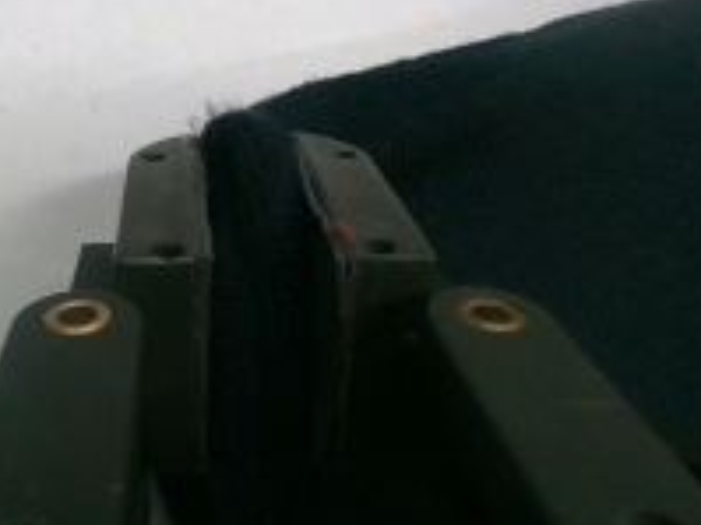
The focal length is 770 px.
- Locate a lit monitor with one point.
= no lit monitor in view
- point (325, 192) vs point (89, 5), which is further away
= point (89, 5)
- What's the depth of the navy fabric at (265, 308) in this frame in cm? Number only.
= 9
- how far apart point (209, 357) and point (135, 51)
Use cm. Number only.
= 6
